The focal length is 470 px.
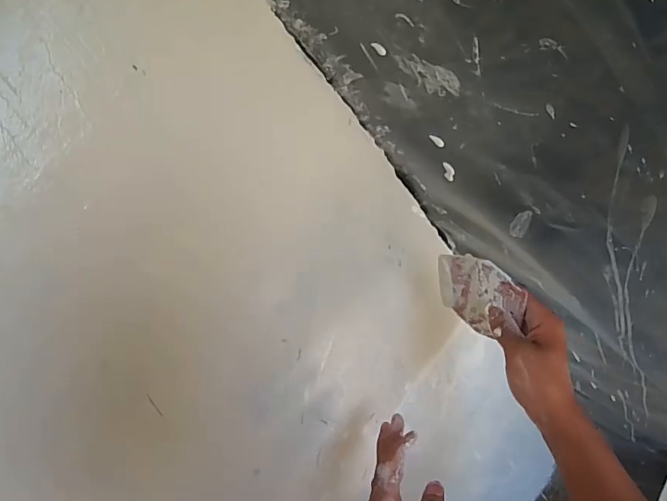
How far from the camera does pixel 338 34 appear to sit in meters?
0.367

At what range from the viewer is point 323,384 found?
473 mm

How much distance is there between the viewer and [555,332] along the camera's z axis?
368mm

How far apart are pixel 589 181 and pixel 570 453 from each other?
0.234 meters

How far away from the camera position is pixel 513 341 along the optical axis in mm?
377

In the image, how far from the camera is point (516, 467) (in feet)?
2.534

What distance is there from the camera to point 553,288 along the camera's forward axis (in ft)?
1.607

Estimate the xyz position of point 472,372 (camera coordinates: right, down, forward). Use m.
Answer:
(0.195, 0.171, 0.623)

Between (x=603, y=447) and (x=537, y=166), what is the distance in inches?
9.83

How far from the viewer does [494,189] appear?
0.418 m

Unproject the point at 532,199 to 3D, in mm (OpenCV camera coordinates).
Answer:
(181, -48, 398)

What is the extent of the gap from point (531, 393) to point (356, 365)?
0.199 m

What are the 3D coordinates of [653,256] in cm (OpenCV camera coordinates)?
(28.7, 0.2, 34.9)

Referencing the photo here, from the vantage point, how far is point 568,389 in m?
0.354

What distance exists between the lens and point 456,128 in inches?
15.08
